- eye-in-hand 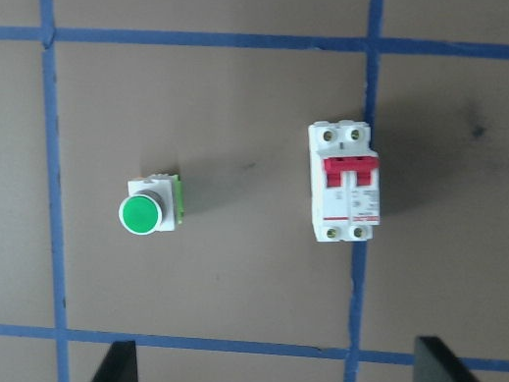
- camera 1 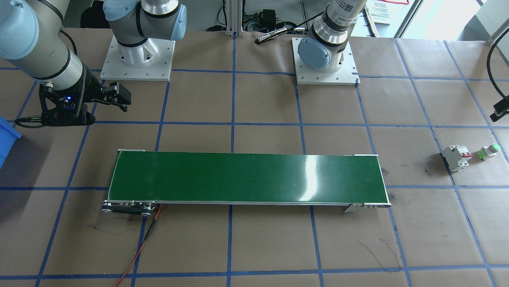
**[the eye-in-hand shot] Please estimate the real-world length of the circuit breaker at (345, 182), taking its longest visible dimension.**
Approximately 81 mm.

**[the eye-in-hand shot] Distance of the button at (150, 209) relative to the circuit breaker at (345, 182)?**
Estimated: 127 mm.

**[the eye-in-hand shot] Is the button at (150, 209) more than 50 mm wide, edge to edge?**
no

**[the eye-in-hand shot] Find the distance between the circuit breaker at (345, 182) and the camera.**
It's 294 mm away.

